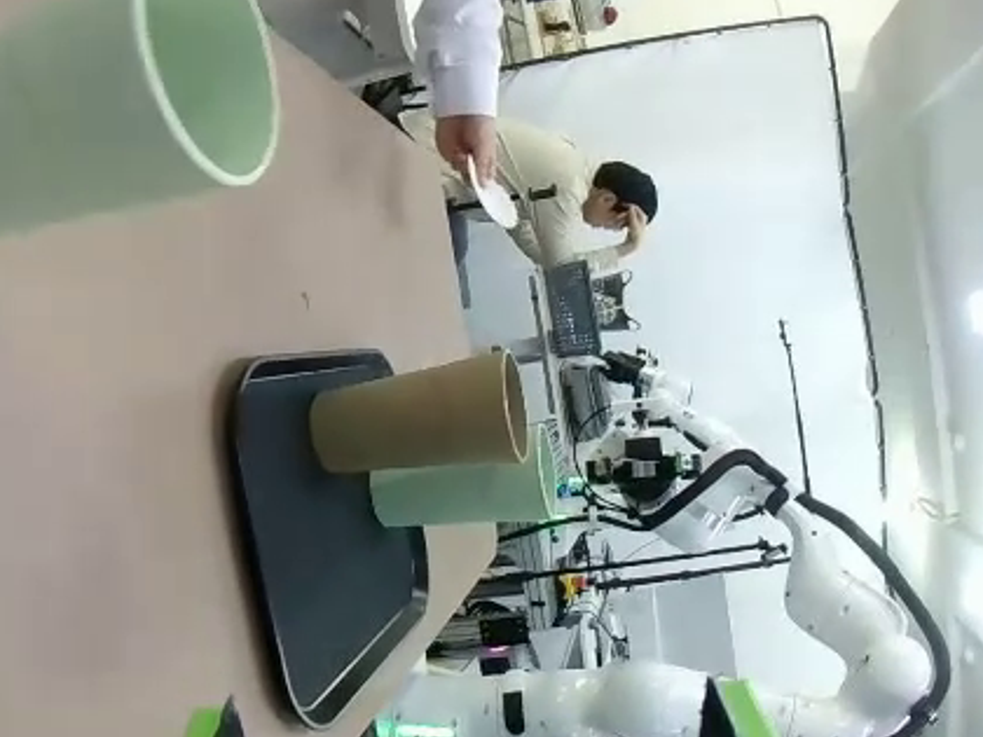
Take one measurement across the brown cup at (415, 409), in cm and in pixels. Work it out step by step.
Real span ≈ 6.9 cm
Edges: (411, 374), (424, 466)
Apparent span = √((424 − 411)² + (466 − 374)²) = 93 px
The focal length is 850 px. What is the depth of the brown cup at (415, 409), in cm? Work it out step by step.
Depth = focal length × real span ÷ apparent span = 850 × 6.9 ÷ 93 = 63.1 cm
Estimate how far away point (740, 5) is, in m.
3.905
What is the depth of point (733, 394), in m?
3.658
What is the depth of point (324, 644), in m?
0.606
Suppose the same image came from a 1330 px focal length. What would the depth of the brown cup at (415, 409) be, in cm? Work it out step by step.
Depth = focal length × real span ÷ apparent span = 1330 × 6.9 ÷ 93 = 98.7 cm
